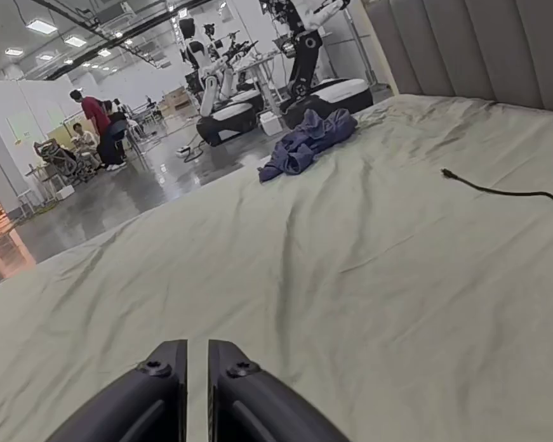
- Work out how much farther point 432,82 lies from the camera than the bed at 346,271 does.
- From the camera, point 432,82 is more distant than the bed at 346,271 by 20.0 in.
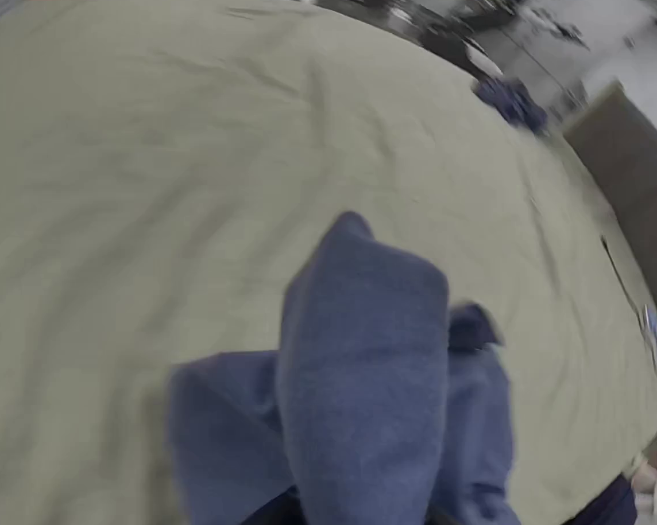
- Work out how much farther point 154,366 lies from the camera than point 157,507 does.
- From the camera, point 154,366 is more distant than point 157,507 by 1.9 in.
